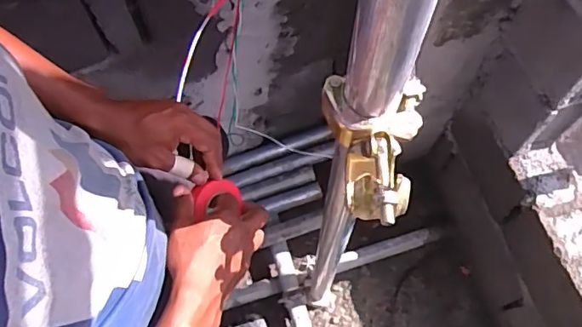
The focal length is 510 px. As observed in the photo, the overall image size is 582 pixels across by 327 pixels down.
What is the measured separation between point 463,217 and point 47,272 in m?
1.38

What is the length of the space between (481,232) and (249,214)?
1.06 metres

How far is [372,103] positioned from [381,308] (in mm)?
1199

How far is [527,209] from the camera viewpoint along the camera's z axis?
1.15 metres

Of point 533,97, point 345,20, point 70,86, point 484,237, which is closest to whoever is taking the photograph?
point 70,86

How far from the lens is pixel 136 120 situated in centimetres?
53.7

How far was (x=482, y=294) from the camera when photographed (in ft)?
4.79

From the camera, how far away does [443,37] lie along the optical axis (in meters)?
1.03

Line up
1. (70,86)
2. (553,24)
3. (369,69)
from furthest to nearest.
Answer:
(553,24) > (70,86) > (369,69)

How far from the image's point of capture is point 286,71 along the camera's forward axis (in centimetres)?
124.5

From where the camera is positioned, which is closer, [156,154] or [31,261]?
[31,261]

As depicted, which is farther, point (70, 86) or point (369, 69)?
point (70, 86)

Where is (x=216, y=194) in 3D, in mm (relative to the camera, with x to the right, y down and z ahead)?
(-88, 37, 602)

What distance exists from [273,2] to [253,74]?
0.23 meters

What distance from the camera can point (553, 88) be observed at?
950mm

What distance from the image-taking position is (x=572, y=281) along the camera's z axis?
1073 millimetres

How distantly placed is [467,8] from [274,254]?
823mm

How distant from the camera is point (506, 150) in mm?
1170

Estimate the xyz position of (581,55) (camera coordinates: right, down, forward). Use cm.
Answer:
(48.9, -18.1, 85.6)

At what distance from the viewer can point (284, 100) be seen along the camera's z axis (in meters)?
1.39

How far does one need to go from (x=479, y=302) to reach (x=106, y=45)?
121.1cm

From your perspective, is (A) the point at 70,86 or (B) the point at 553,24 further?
(B) the point at 553,24

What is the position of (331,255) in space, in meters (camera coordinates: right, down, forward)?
(0.112, 0.255, 1.407)
